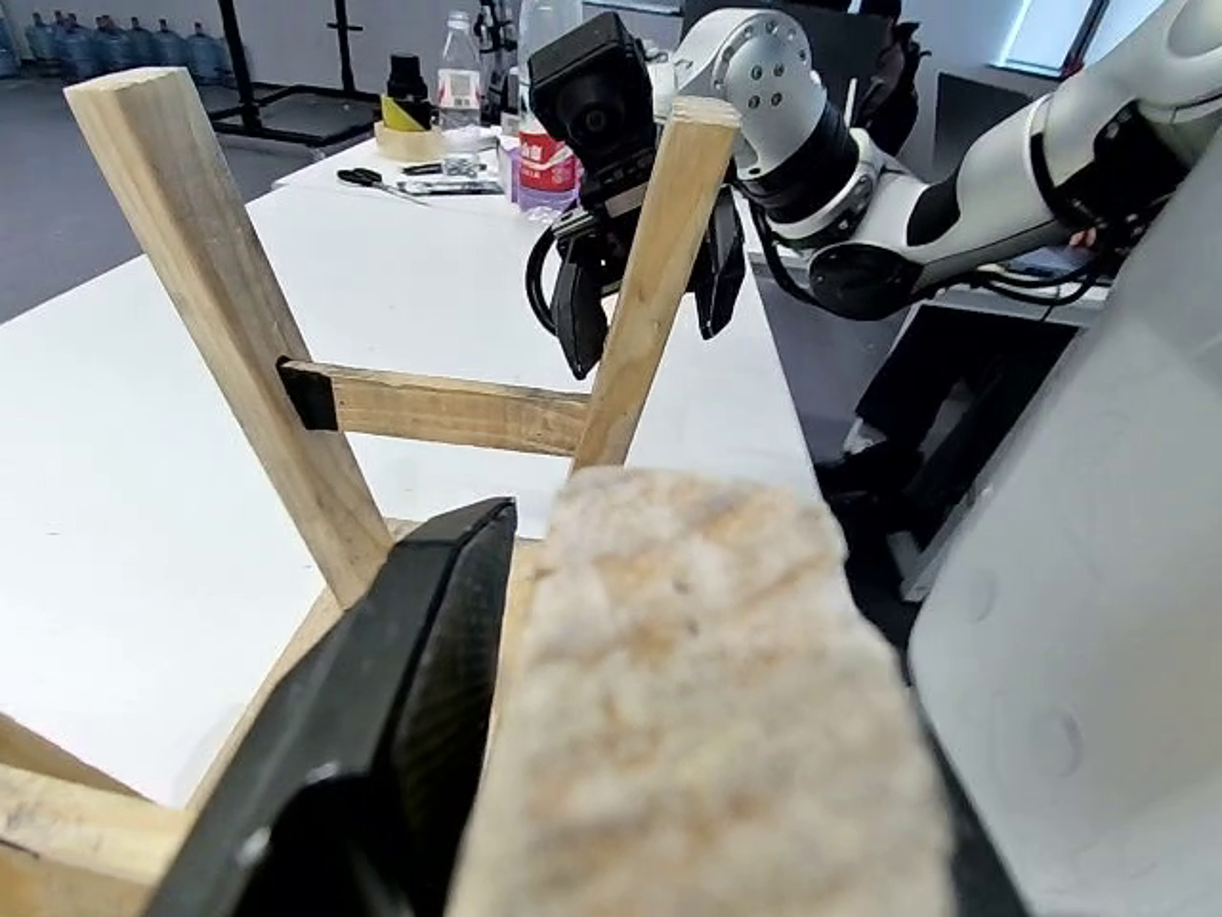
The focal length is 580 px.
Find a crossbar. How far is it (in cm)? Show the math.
Location: (449, 409)
Edge pixels: (290, 393), (584, 426)
Apparent size = √((584 − 290)² + (426 − 393)²) = 296 px
Actual size ≈ 10.3 cm
Distance = focal length × actual size ÷ apparent size = 580 × 10.3 ÷ 296 = 20.2 cm
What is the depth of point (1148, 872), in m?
0.204
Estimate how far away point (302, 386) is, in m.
0.200
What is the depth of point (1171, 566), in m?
0.208
